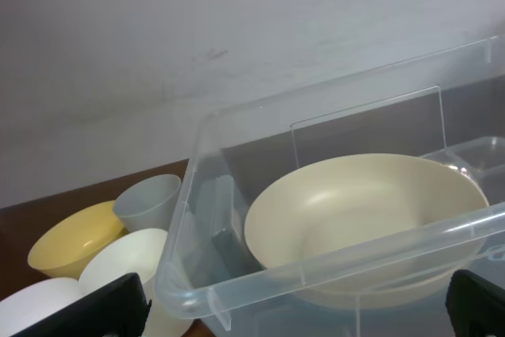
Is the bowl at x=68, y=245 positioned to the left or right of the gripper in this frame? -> Left
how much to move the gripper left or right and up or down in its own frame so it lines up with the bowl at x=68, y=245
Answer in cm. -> Left: 30.0 cm, down: 18.7 cm
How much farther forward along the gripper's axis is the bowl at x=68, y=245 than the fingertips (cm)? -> 25.4 cm
